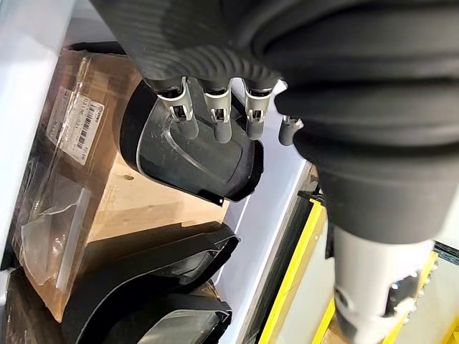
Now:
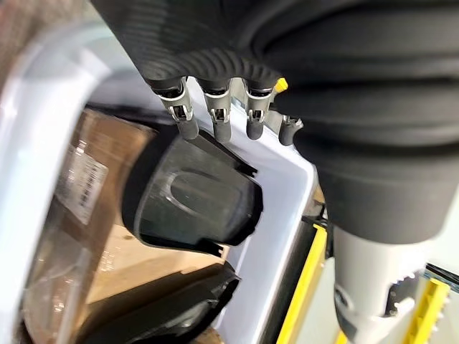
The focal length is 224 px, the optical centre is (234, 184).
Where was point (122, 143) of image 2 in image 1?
[119, 78]
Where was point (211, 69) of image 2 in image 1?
on the gripper
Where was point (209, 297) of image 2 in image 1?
[211, 248]
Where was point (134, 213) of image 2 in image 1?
[134, 144]
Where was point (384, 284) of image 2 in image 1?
on the gripper
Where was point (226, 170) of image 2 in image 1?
hidden
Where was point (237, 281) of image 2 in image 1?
[235, 240]
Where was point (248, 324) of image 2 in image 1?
[246, 279]
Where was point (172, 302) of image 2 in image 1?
[173, 249]
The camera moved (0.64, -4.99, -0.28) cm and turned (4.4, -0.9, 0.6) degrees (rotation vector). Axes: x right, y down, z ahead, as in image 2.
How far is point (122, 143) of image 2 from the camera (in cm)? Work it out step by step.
Match in image 1: (119, 78)
Lens distortion: small
Corrected for the turn = (119, 78) rotated by (-4.4, 0.9, -0.6) degrees = (126, 100)
Disparity in y = 100 - 143 = -43 px
Pixels from centre = 100 - 184 = -84 px
Depth = (focal length * move down - pixels from centre * move ahead) / disparity = (224 * (-4.99) - (-84) * (-0.28)) / (-43) = (-1117.76 - 23.52) / (-43) = -1141.28 / (-43) = 26.5 cm
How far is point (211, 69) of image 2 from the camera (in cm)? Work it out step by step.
Match in image 1: it moves with the camera, so can't triangulate
Estimated depth ≈ 8.9 cm
